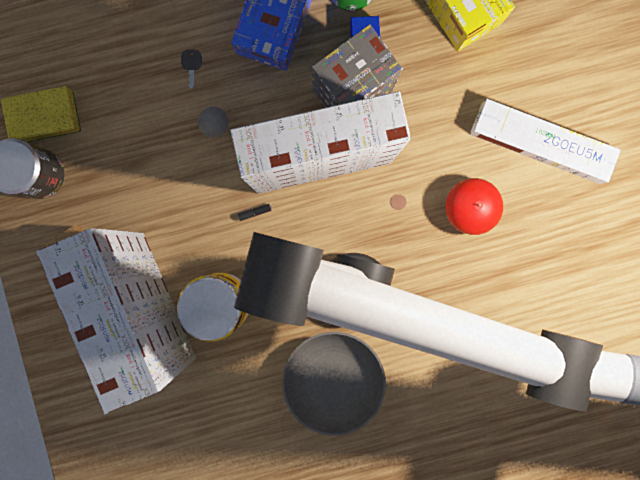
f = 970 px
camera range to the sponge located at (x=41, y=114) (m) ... 1.24
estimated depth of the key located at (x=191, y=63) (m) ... 1.27
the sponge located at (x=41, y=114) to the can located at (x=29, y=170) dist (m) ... 0.12
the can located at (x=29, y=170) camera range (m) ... 1.15
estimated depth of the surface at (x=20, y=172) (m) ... 1.15
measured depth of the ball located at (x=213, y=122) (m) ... 1.23
